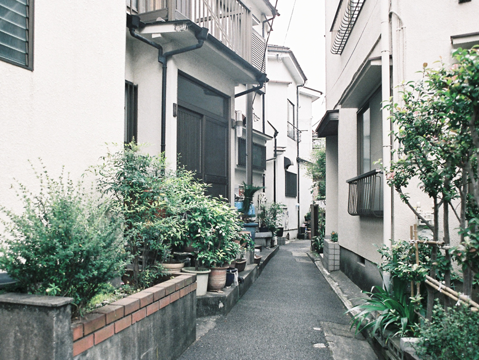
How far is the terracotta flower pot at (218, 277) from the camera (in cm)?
574.2
